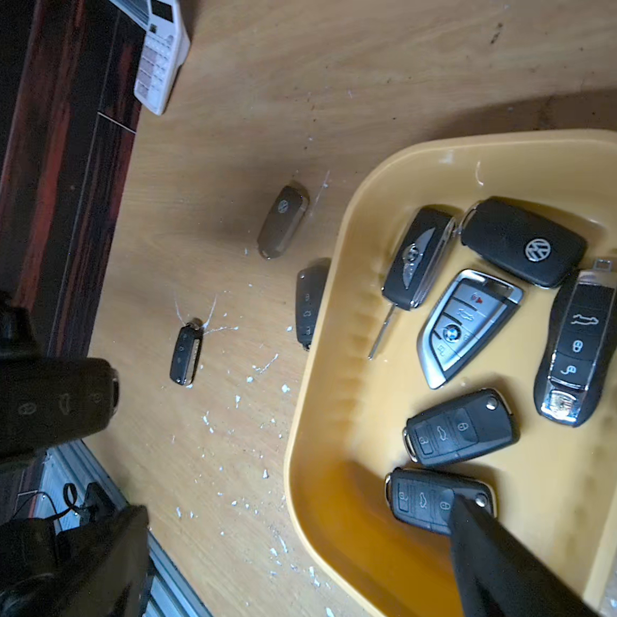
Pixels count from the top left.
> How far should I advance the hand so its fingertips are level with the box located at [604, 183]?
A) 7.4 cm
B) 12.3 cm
B)
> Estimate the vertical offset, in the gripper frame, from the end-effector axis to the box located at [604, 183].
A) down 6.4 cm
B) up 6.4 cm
B)
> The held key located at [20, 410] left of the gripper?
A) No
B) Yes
B)
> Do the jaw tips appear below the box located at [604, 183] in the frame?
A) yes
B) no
A)
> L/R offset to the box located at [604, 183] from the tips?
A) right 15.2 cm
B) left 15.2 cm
A)
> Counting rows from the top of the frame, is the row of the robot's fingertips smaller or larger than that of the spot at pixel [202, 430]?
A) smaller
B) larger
B)
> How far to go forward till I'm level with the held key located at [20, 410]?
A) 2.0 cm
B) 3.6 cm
B)
